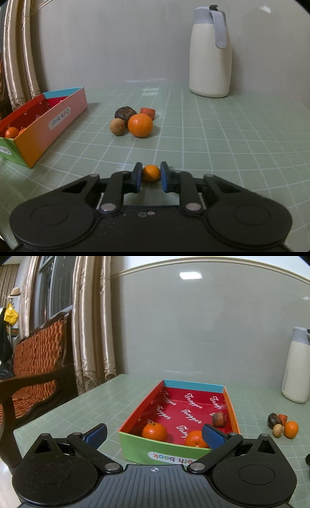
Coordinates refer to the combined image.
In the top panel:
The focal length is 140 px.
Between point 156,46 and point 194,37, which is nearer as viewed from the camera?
point 194,37

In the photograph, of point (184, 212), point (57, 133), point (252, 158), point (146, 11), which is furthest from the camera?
point (146, 11)

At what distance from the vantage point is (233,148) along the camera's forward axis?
191mm

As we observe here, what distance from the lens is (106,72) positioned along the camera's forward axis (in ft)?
1.74

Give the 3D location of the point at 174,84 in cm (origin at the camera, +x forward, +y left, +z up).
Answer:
(49.7, -8.1, 16.8)

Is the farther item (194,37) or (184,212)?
(194,37)

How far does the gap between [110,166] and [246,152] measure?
196 millimetres

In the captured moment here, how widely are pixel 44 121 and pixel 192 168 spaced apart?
247 mm

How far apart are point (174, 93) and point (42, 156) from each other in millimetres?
370

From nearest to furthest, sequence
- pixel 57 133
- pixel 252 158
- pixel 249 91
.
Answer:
1. pixel 252 158
2. pixel 57 133
3. pixel 249 91

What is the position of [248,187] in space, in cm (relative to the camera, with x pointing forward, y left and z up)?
(13.1, -11.2, -6.5)

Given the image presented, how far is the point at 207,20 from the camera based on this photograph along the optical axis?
0.875ft

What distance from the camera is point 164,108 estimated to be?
1.051ft

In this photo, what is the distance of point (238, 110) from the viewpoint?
0.30 m

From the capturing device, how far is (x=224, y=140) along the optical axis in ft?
0.69

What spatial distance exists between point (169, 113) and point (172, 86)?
224 mm

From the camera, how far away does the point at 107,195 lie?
0.07m

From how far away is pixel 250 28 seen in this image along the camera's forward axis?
319 mm

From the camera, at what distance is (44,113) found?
0.20 metres

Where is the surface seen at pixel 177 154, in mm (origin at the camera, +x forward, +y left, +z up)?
(192, -35, -31)

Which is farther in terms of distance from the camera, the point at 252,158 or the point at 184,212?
the point at 252,158

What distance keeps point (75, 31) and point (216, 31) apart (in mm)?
553

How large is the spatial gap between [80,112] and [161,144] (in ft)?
0.75
